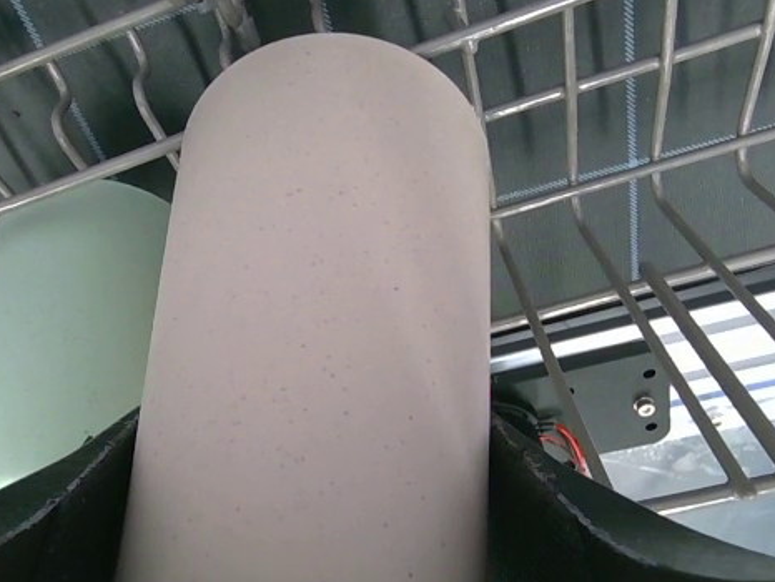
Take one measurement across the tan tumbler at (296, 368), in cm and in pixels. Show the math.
True size ≈ 6.1 cm
Edge pixels: (152, 348), (488, 395)
Size in the image = √((488 − 152)² + (395 − 348)²) = 339 px
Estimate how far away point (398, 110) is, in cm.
13.1
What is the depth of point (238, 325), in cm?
10.7
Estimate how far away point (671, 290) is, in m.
0.196
